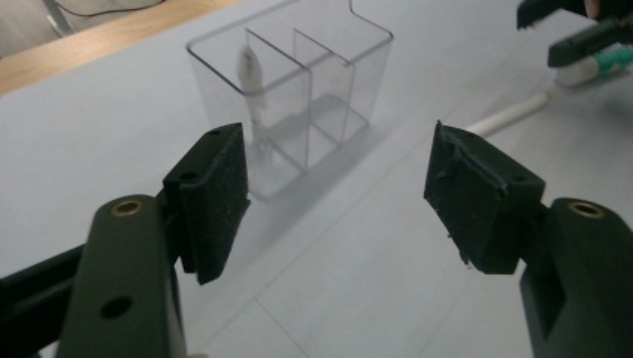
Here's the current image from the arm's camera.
Compute the depth of the container seen at x=291, y=96 in camera coordinates.
(A) 3.6 centimeters (B) 6.1 centimeters (C) 10.5 centimeters (D) 18.2 centimeters
D
The surface at x=580, y=184 and the surface at x=206, y=340: which of them is farther from the lens?
(A) the surface at x=206, y=340 (B) the surface at x=580, y=184
B
Range to the surface at x=50, y=233?
(A) 12.5 centimeters (B) 37.1 centimeters (C) 7.3 centimeters (D) 21.5 centimeters
D
